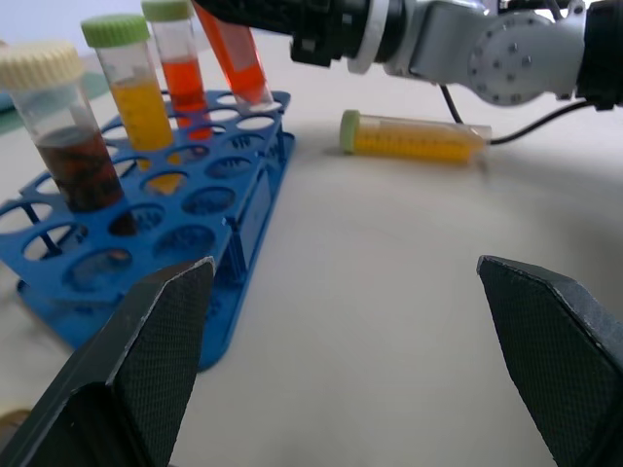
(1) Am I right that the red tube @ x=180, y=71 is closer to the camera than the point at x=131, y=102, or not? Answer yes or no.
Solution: No
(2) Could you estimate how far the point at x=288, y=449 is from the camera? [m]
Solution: 0.142 metres
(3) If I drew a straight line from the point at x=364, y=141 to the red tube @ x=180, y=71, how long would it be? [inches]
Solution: 6.0 inches
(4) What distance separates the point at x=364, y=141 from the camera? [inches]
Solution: 12.5 inches
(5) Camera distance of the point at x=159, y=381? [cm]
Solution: 6.8 centimetres
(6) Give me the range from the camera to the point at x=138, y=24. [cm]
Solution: 21.3 centimetres
